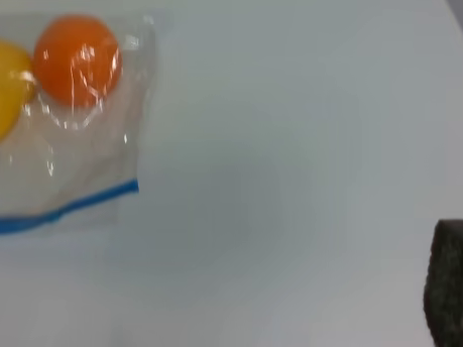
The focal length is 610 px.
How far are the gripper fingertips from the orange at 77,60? about 399 mm
